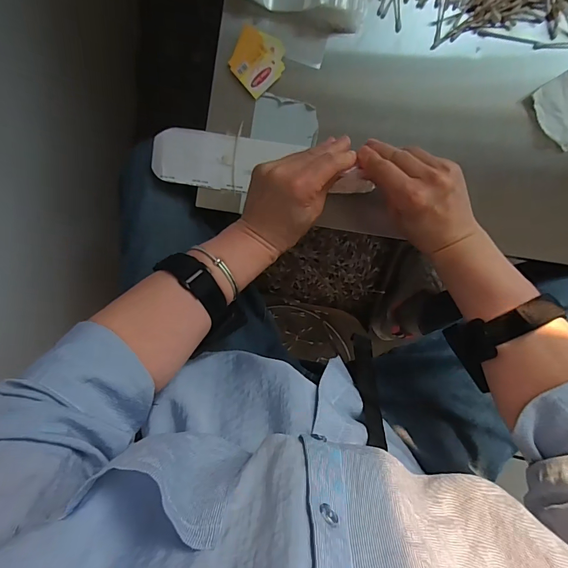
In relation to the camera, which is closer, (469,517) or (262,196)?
(469,517)

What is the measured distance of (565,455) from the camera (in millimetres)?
275

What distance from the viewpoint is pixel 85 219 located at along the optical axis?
0.789 metres

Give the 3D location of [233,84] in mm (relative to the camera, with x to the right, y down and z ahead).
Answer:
(-58, -225, 444)

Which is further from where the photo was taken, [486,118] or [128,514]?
[486,118]

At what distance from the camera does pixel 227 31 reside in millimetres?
438

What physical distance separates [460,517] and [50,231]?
2.462ft

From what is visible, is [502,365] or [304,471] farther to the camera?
[502,365]

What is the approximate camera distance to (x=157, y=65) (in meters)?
0.892

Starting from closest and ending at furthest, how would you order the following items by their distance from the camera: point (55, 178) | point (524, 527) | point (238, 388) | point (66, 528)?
point (66, 528) < point (524, 527) < point (238, 388) < point (55, 178)

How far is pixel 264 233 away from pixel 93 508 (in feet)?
0.818

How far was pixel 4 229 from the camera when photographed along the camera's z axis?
0.616 meters

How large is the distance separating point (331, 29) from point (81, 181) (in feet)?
1.849

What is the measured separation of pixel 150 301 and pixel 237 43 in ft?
1.021

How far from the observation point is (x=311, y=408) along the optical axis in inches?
12.93

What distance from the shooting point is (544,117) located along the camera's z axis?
447 millimetres

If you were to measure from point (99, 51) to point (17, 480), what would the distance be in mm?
820

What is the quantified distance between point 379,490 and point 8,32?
0.786 metres

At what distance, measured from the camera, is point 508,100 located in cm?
44.2

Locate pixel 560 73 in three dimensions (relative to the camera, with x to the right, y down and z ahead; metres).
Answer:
(0.310, -0.237, 0.441)

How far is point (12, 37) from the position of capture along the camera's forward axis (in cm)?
60.7

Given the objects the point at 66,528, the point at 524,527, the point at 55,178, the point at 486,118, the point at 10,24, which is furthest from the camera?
the point at 55,178

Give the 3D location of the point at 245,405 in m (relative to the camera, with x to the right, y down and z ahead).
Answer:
(-0.035, 0.109, 0.353)
